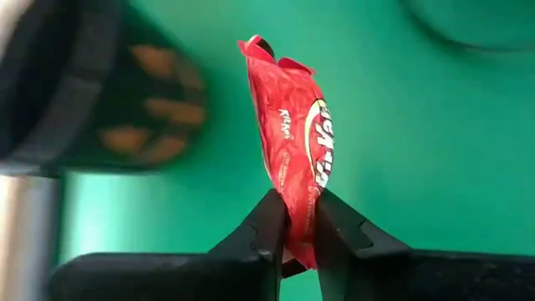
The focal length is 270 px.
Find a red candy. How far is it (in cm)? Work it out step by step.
Position in the image: (290, 105)
Opposite edges: (263, 156), (332, 141)
Size in the image = sqrt((332 - 263)^2 + (156 - 141)^2) = 71 px
True size ≈ 2.4 cm
Depth = focal length * true size / size in the image = 270 * 2.4 / 71 = 9.1 cm
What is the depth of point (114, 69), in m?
0.18
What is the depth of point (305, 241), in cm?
8.6
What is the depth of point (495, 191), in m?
0.17
